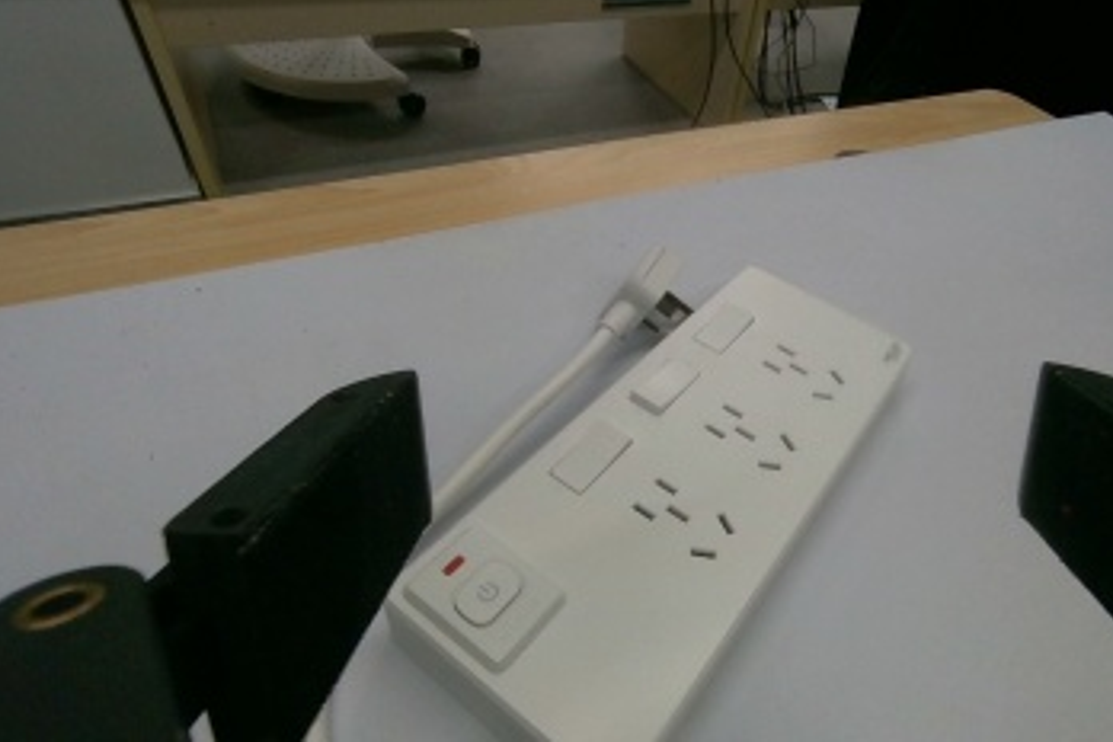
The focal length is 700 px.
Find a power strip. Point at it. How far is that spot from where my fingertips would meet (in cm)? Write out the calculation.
Where the fingertips would meet: pixel (712, 404), depth: about 11.4 cm
Power strip: pixel (570, 606), depth: about 20.0 cm
Forward = object depth - fingertip depth = 20.0 - 11.4 = 8.6 cm
Right of the fingertips: about -3.3 cm
Down from the fingertips: about 6.4 cm
Total distance = sqrt(forward^2 + right^2 + down^2) = sqrt(8.6^2 + (-3.3)^2 + 6.4^2) = 11.2 cm
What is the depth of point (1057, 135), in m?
0.540
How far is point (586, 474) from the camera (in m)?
0.231
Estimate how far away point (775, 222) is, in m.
0.404
